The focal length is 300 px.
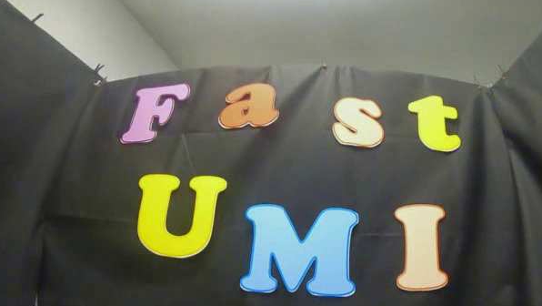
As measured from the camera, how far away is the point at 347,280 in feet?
2.459

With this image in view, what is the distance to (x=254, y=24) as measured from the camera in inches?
90.40

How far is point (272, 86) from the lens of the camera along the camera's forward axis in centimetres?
116.0

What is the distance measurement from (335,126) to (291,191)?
32.2 cm

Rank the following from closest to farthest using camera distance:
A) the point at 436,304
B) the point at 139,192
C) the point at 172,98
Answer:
the point at 436,304
the point at 139,192
the point at 172,98

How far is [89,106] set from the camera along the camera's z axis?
1224 millimetres

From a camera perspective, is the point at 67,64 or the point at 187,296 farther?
the point at 67,64

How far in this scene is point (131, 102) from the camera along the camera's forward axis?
1.183 meters

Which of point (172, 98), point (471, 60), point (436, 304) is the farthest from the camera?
point (471, 60)

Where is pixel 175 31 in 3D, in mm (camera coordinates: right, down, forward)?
(-864, -1326, 2378)

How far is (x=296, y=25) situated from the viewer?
2265 millimetres

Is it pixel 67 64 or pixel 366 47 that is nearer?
pixel 67 64

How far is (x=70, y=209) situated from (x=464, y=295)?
1.482m

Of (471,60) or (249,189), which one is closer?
(249,189)

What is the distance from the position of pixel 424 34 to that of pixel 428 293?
2.233 metres

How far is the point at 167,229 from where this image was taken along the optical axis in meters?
0.891

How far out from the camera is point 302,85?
3.813ft

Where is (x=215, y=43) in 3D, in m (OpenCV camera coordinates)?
(-0.506, -1.192, 2.526)

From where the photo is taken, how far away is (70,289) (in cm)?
81.2

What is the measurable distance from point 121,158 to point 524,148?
1513 millimetres

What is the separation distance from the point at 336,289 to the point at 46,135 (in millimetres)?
1341

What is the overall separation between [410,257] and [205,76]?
3.656 feet

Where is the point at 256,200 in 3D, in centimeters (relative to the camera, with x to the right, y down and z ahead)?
(-4.5, 17.1, 91.1)
